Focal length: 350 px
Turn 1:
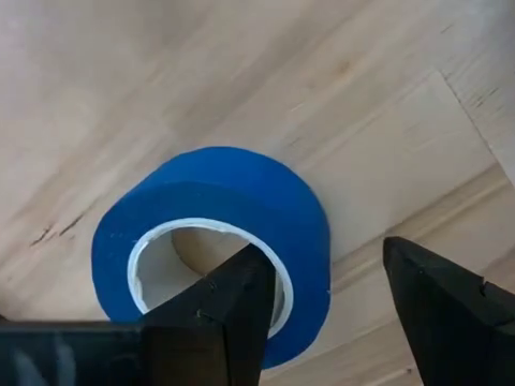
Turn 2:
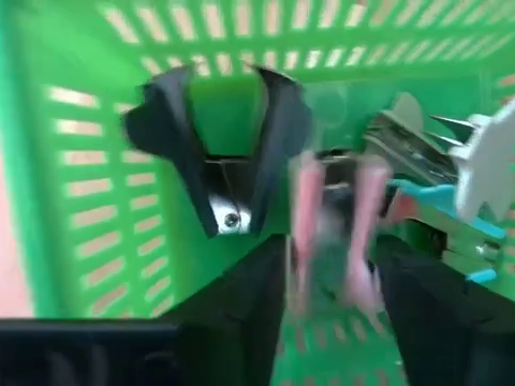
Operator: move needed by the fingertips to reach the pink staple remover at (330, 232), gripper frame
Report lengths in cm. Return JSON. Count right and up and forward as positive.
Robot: {"right_cm": -0.1, "up_cm": 0.9, "forward_cm": -0.2}
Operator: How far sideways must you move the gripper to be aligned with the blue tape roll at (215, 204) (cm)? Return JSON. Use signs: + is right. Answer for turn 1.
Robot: {"right_cm": -3.0}
